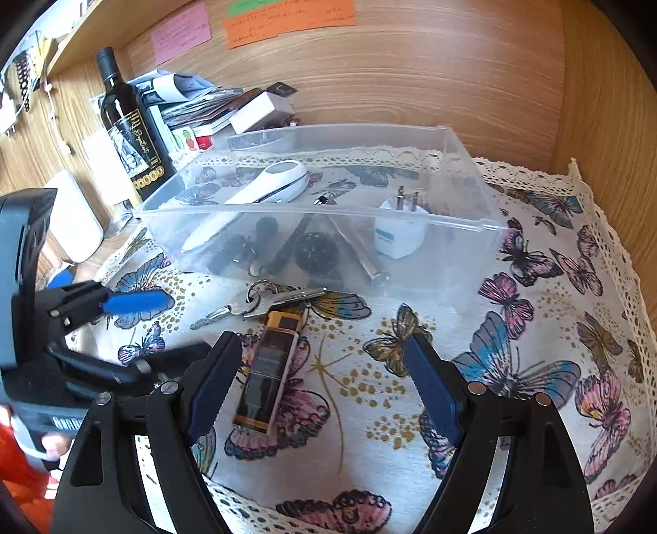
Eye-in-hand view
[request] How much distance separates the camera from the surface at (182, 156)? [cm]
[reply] ~31.3 cm
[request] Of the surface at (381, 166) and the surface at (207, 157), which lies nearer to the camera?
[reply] the surface at (207, 157)
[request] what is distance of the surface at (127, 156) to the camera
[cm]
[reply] ~24.6 cm
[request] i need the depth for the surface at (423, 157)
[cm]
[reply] ~23.7 cm
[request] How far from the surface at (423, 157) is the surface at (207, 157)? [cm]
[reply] ~23.4 cm
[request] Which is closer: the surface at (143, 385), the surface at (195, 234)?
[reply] the surface at (143, 385)
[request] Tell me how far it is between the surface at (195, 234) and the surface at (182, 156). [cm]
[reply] ~24.4 cm
